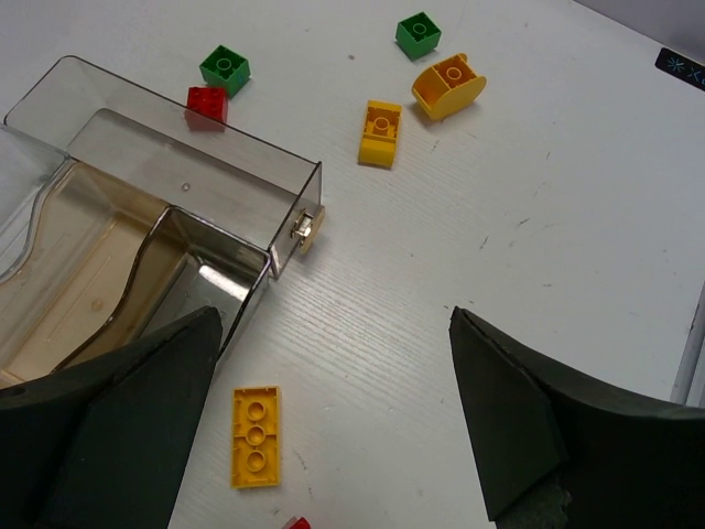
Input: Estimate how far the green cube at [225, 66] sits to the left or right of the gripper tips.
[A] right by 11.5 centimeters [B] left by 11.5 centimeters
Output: B
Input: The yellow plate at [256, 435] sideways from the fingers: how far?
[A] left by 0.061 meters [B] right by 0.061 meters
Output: A
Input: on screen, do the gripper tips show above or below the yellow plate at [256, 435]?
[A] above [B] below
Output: A
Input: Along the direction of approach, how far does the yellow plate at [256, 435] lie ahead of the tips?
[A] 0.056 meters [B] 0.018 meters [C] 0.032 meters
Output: B
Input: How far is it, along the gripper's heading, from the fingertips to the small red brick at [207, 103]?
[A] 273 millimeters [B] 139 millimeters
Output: A
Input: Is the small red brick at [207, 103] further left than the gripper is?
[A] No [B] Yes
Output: B
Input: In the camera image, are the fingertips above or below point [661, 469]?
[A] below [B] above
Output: B
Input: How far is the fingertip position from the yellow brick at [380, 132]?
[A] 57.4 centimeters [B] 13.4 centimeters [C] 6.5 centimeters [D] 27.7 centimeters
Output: D
